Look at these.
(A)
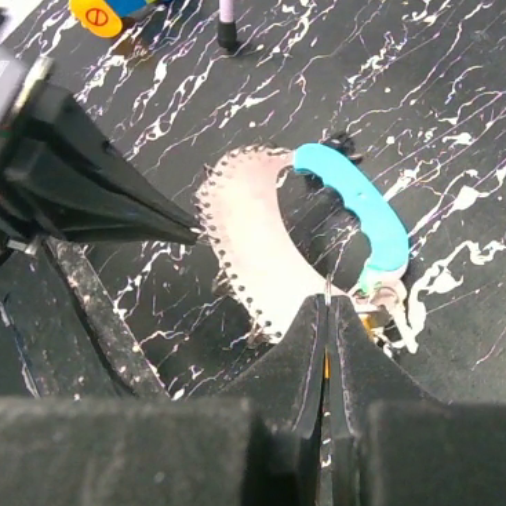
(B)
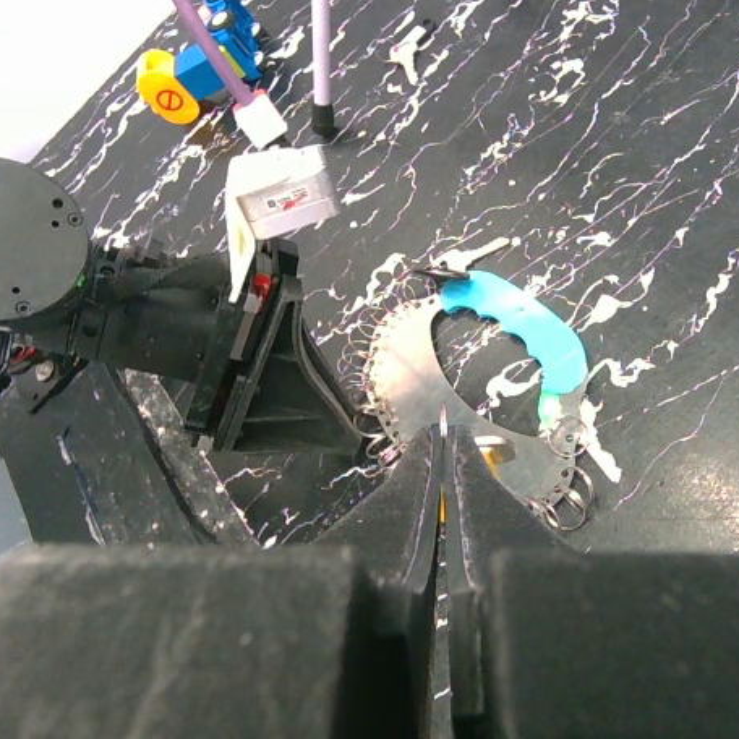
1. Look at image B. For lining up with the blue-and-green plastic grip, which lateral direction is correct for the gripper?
right
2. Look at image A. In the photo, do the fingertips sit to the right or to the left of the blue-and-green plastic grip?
left
